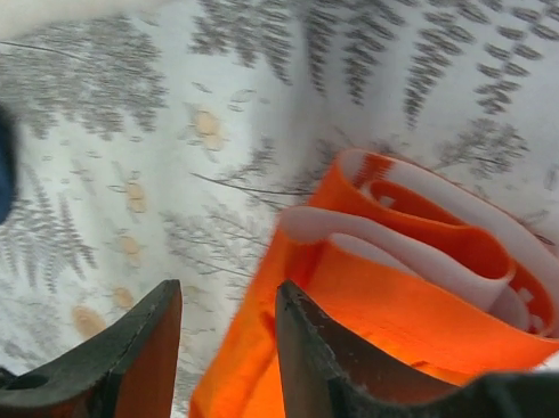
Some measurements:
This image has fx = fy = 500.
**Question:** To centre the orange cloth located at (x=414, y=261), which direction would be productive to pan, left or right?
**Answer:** right

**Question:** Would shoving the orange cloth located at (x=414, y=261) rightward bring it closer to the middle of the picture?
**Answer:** no

